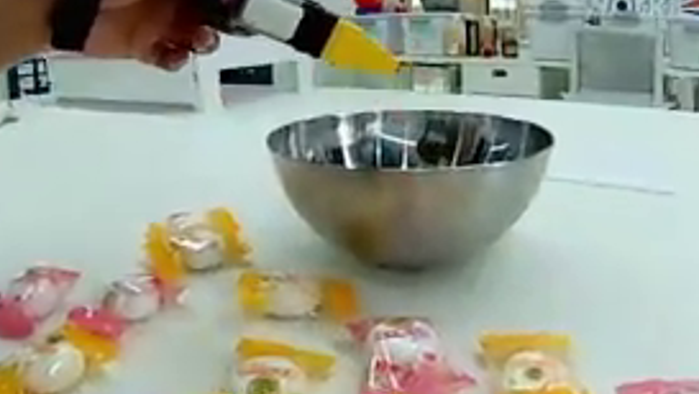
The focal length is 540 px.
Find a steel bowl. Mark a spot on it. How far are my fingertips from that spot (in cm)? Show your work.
Where the fingertips would meet: at (352, 364), depth: about 12.8 cm
Steel bowl: at (413, 190), depth: about 28.5 cm
Ahead = object depth - fingertip depth = 28.5 - 12.8 = 15.7 cm
Right of the fingertips: about 4.5 cm
Down from the fingertips: about -3.0 cm
Distance = sqrt(ahead^2 + right^2 + down^2) = sqrt(15.7^2 + 4.5^2 + (-3.0)^2) = 16.6 cm
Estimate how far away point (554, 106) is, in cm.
101.7
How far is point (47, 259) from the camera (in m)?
0.394
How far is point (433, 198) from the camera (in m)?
0.286
